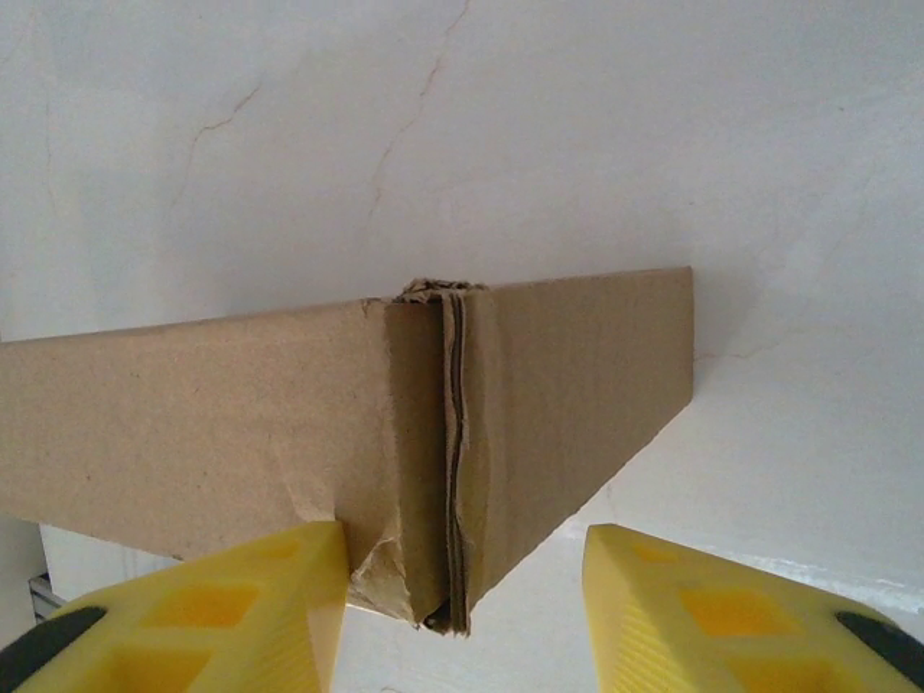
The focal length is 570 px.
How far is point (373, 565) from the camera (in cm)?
8.5
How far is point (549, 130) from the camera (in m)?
0.227
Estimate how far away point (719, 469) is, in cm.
21.0
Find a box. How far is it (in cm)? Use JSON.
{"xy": [188, 420], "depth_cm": 11.0}
